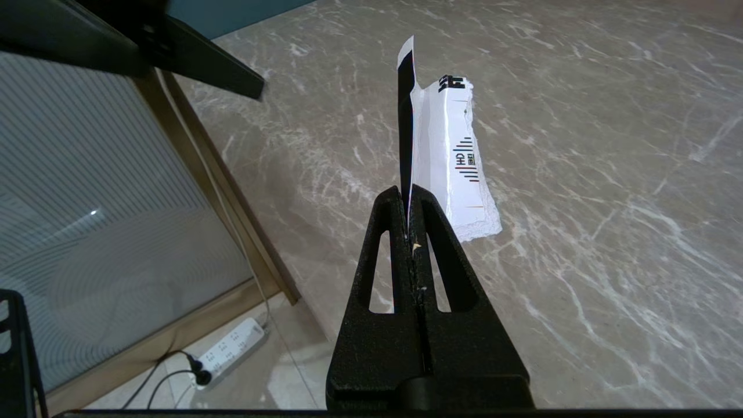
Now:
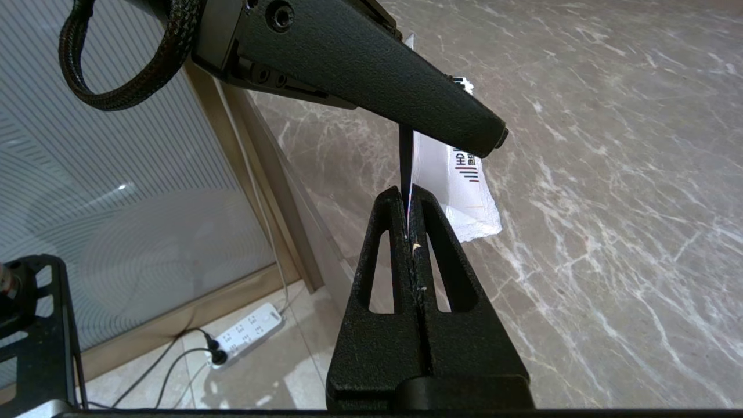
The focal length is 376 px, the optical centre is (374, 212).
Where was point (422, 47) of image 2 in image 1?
[363, 53]
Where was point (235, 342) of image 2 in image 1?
[218, 361]
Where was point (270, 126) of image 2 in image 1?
[215, 142]
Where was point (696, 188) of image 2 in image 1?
[614, 169]
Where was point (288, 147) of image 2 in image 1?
[231, 161]
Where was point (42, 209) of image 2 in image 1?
[2, 244]
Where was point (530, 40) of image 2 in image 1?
[466, 40]
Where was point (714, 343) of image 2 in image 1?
[624, 313]
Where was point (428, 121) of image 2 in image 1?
moved
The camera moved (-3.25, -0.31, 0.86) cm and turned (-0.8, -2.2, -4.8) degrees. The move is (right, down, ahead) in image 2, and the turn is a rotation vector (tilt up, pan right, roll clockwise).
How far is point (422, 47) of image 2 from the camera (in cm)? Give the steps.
In image 1: (363, 53)
Lens distortion: small
Without the rotation = (363, 53) rotated by (0.8, 2.2, 4.8) degrees = (391, 47)
Disparity in x = 391 − 422 = -31 px
Pixels from centre = 391 − 374 = 17 px
Depth = (focal length × move right − pixels from centre × move ahead) / disparity = (376 × (-3.25) − 17 × 0.86) / (-31) = (-1222 − 14.62) / (-31) = -1236.62 / (-31) = 39.9 cm
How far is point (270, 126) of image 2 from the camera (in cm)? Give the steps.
In image 1: (215, 142)
Lens distortion: small
Without the rotation = (215, 142) rotated by (0.8, 2.2, 4.8) degrees = (238, 125)
Disparity in x = 238 − 270 = -32 px
Pixels from centre = 238 − 374 = -136 px
Depth = (focal length × move right − pixels from centre × move ahead) / disparity = (376 × (-3.25) − (-136) × 0.86) / (-32) = (-1222 − (-116.96)) / (-32) = -1105.04 / (-32) = 34.5 cm
